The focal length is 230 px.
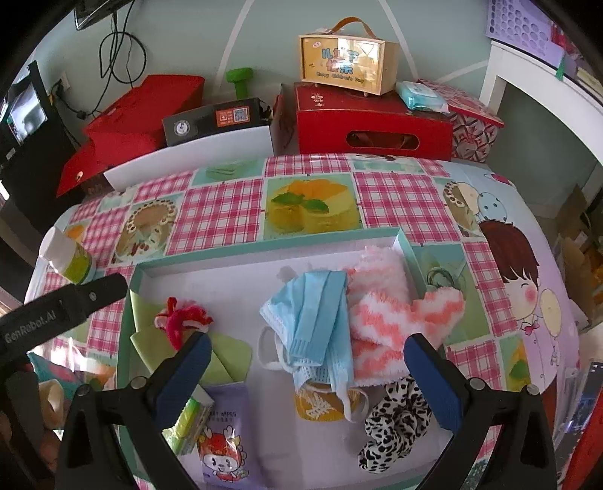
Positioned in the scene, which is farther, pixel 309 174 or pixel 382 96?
pixel 382 96

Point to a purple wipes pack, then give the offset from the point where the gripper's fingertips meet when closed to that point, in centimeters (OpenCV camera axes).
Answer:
(222,434), offset (-6.6, 9.5, 0.8)

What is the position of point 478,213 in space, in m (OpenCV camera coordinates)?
(0.247, -0.075, 0.259)

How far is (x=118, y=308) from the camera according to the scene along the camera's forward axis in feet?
0.714

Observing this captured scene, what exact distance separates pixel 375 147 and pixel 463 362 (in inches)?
15.14

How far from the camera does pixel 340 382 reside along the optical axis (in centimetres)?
12.7

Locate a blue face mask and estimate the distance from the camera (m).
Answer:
[312, 320], 0.146 m

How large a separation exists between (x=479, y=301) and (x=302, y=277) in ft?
0.640

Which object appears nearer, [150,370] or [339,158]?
[150,370]

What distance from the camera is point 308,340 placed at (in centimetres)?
13.9

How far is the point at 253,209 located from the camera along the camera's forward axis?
276 millimetres

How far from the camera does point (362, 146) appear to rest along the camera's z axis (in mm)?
385

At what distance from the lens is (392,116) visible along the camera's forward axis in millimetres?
347

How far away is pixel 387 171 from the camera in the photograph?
0.301m

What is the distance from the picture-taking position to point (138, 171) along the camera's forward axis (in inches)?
14.14

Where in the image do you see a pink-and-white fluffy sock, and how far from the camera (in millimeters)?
(384, 313), 127 millimeters

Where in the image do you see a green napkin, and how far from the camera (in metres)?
(225, 358), 0.184 metres

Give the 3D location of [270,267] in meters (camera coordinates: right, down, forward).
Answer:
(-0.036, 0.001, 0.230)

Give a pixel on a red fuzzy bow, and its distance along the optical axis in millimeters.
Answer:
[185,316], 177 millimeters

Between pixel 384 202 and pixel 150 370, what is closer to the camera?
pixel 150 370

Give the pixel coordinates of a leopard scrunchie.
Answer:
[395,426]

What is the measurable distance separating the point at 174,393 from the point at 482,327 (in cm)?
26.1

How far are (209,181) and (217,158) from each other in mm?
88
